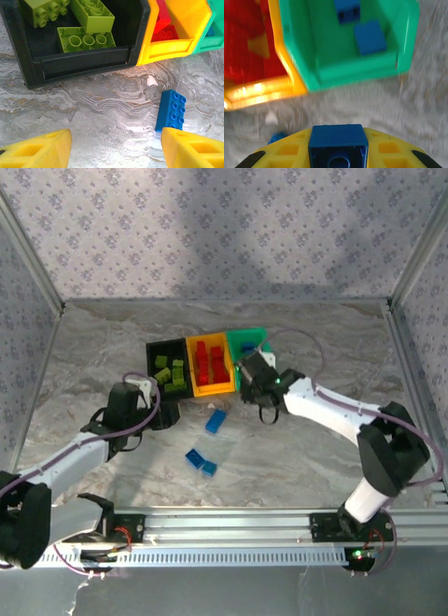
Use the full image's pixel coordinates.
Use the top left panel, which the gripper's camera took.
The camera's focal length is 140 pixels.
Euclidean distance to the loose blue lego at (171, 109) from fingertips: 5.1 inches
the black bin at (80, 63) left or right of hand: left
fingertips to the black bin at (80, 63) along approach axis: 2.1 inches
